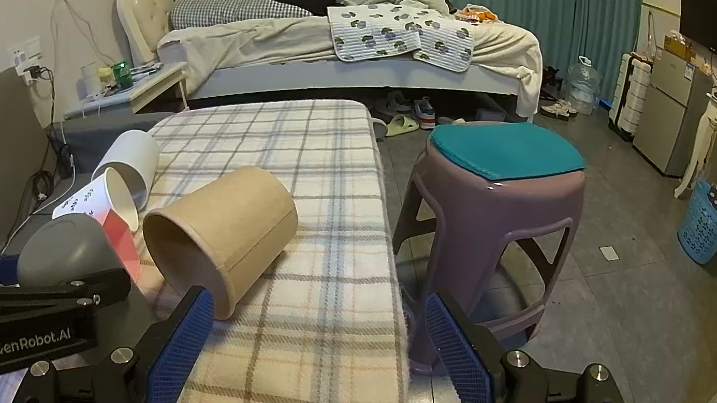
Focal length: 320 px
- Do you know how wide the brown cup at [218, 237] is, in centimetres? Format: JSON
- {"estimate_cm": 7.2}
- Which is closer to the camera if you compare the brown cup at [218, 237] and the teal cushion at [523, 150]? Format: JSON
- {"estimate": "brown cup"}
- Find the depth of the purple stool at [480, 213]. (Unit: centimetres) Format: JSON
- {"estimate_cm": 42.6}
